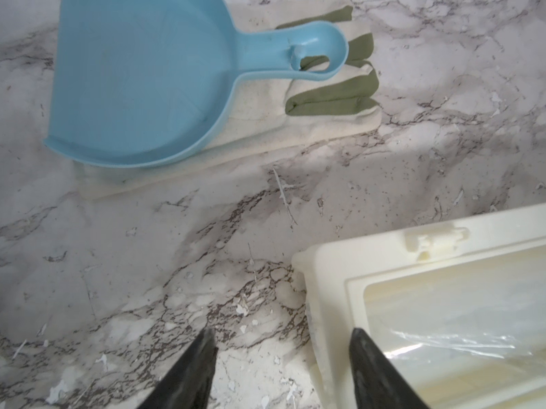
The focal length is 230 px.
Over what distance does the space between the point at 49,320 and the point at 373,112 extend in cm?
28.6

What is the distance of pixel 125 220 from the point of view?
168 millimetres

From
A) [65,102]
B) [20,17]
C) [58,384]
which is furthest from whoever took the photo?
[20,17]

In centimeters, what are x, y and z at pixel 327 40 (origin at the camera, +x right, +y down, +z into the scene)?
(3.8, -10.7, 16.1)

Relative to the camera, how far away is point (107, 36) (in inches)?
6.94

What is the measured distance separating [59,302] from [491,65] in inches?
17.04

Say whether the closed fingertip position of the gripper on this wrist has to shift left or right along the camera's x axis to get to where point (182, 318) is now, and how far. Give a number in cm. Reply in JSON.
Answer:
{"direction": "left", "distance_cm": 6.6}

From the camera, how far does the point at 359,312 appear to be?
0.311 feet

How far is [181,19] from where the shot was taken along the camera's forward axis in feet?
0.599

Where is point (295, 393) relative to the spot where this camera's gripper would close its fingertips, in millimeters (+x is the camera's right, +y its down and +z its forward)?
(13, 73, 65)

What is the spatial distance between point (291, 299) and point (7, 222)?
201mm

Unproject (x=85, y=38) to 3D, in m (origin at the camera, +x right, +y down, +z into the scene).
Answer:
(-0.137, -0.114, 0.174)

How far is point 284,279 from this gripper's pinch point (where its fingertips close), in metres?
0.079

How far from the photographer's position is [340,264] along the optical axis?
0.320ft

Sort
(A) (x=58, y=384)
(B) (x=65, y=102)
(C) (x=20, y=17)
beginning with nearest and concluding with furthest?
1. (A) (x=58, y=384)
2. (B) (x=65, y=102)
3. (C) (x=20, y=17)

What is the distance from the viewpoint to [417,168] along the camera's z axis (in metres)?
0.206

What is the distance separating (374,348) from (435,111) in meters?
0.231

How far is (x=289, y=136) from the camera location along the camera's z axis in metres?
0.183

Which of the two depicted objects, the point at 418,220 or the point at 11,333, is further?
the point at 418,220

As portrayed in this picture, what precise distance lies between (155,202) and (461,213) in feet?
0.850

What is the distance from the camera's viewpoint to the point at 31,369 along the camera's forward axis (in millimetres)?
146

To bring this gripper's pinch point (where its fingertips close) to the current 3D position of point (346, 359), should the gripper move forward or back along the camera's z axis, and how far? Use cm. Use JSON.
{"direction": "back", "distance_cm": 1.7}

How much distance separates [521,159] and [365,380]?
11.32 inches

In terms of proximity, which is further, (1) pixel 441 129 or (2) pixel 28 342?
(1) pixel 441 129

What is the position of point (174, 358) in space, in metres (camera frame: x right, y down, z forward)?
(-0.066, 0.097, 0.155)

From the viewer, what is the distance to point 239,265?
17.1 cm
